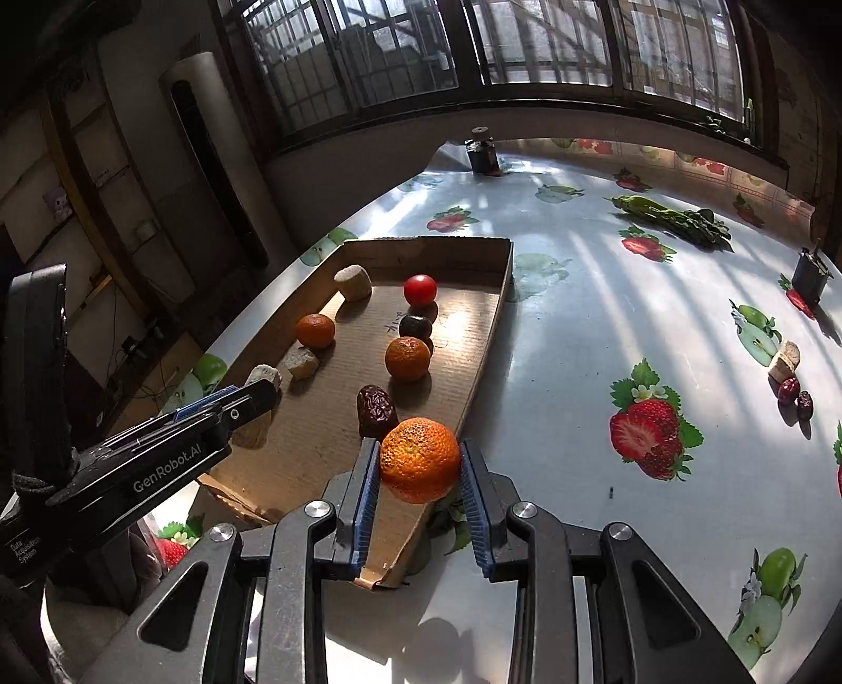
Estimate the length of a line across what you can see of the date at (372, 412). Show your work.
Real size ~ 2.5 cm
Edges: (357, 414), (396, 411)
Apparent size = sqrt((396 - 357)**2 + (414 - 411)**2) = 39 px
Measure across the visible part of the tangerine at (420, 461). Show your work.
Real size ~ 3.3 cm
Edges: (420, 417), (420, 504)
Apparent size = 504 - 417 = 87 px
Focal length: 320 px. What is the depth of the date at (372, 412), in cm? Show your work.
Depth = focal length * real size / apparent size = 320 * 2.5 / 39 = 20.5 cm
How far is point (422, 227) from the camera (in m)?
0.425
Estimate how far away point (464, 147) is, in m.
0.608
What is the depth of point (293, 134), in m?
1.496
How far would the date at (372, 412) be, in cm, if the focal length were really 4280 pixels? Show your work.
Depth = focal length * real size / apparent size = 4280 * 2.5 / 39 = 274.4 cm
